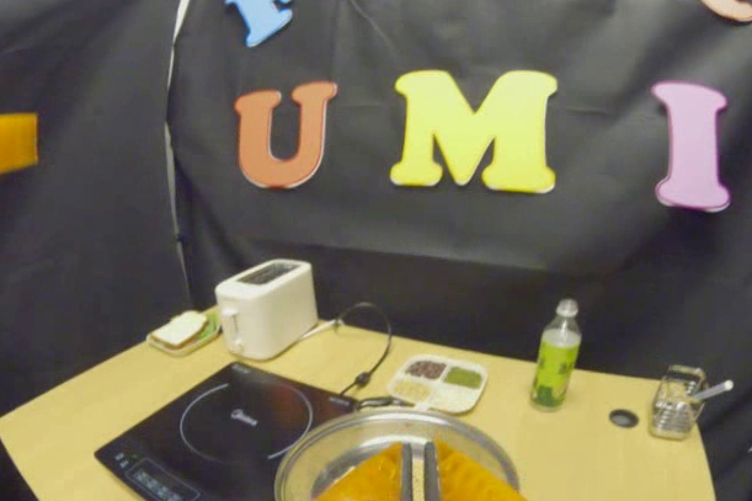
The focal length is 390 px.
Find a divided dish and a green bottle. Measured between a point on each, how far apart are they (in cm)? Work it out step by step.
Divided dish: at (437, 383), depth ≈ 68.6 cm
Green bottle: at (556, 355), depth ≈ 57.6 cm
Offset in the image plane ≈ 19.3 cm
Depth offset = 68.6 - 57.6 = 11.0 cm
Straight-line distance = √(offset in the image plane² + depth offset²) = √(19.3² + 11.0²) = 22.2 cm
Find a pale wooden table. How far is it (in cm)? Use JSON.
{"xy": [606, 480], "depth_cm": 45.3}
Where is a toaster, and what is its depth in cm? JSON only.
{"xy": [265, 308], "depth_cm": 71.0}
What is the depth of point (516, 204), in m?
0.780
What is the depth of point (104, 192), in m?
0.757
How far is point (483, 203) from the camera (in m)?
0.803
